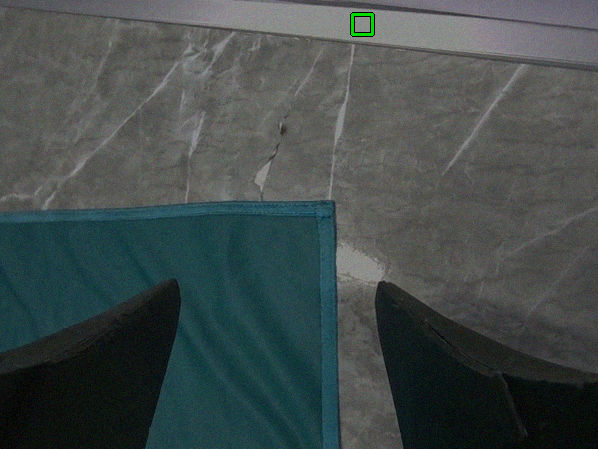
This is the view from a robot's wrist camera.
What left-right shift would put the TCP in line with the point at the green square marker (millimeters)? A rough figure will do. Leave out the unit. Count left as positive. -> -47
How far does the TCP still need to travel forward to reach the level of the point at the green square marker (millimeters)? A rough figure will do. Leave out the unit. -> 169
